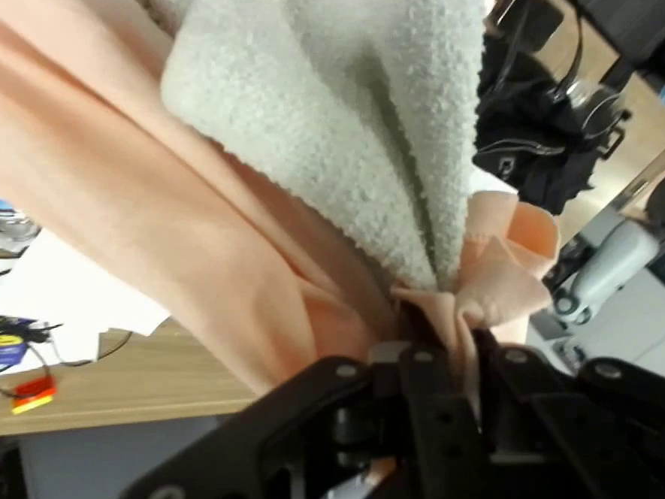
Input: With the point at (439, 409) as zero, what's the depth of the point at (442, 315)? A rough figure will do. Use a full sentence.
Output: The difference in camera distance, the point at (442, 315) minus the point at (439, 409), is 4 cm.
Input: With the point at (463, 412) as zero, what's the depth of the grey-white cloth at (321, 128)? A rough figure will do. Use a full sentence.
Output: The difference in camera distance, the grey-white cloth at (321, 128) minus the point at (463, 412), is 4 cm.
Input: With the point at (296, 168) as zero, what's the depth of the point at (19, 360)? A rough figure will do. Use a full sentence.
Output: The difference in camera distance, the point at (19, 360) minus the point at (296, 168), is 82 cm.
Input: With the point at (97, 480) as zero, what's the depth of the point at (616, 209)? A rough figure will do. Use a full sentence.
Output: The difference in camera distance, the point at (616, 209) minus the point at (97, 480), is 131 cm.
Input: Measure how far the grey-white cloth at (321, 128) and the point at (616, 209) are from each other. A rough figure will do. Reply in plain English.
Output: Straight-line distance, the grey-white cloth at (321, 128) to the point at (616, 209): 281 cm.
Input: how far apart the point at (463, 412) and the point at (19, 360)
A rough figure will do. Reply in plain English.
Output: Straight-line distance, the point at (463, 412) to the point at (19, 360): 105 cm.
